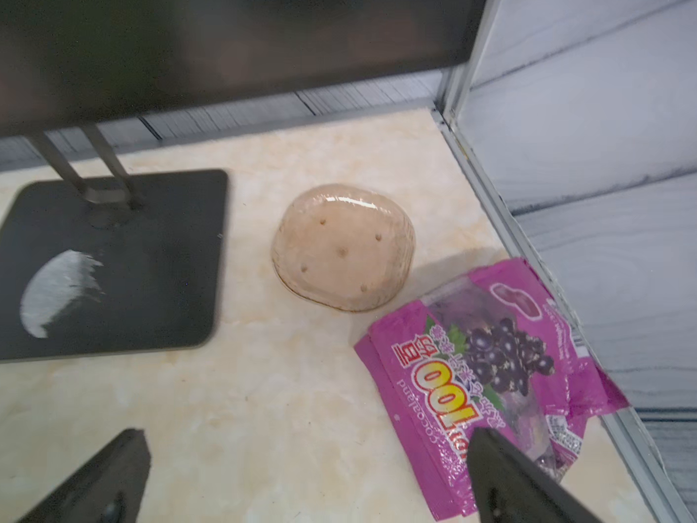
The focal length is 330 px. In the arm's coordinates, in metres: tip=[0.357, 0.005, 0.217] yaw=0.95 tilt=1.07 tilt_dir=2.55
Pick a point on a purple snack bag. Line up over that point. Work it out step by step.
Purple snack bag: pixel (483, 366)
Spot straight below the gripper: (321, 463)
Offset right in the picture ≈ 0.112 m
Offset up in the picture ≈ 0.051 m
Picture right, in the arm's axes = (cos(yaw), sin(yaw)) = (cos(0.95), sin(0.95)) = (0.582, 0.813)
Picture up, in the arm's axes = (-sin(yaw), cos(yaw)) = (-0.813, 0.582)
Move = offset right × picture right + offset up × picture up = 0.112 × (0.582, 0.813) + 0.051 × (-0.813, 0.582) = (0.024, 0.121) m
New position = tip + move = (0.357, 0.005) + (0.024, 0.121) = (0.381, 0.126) m
Distance to move = √(0.024² + 0.121²) = 0.123 m
Lined up before moving (within 0.02 m)? 0.123 ≥ 0.02, so no
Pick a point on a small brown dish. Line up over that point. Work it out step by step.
Small brown dish: pixel (342, 249)
Spot straight below the gripper: (321, 463)
Offset right in the picture ≈ 0.022 m
Offset up in the picture ≈ 0.171 m
Picture right, in the arm's axes = (cos(yaw), sin(yaw)) = (cos(0.95), sin(0.95)) = (0.582, 0.813)
Picture up, in the arm's axes = (-sin(yaw), cos(yaw)) = (-0.813, 0.582)
Move = offset right × picture right + offset up × picture up = 0.022 × (0.582, 0.813) + 0.171 × (-0.813, 0.582) = (-0.126, 0.117) m
New position = tip + move = (0.357, 0.005) + (-0.126, 0.117) = (0.231, 0.122) m
Distance to move = √((-0.126)² + 0.117²) = 0.172 m
Lined up before moving (within 0.02 m)? 0.172 ≥ 0.02, so no
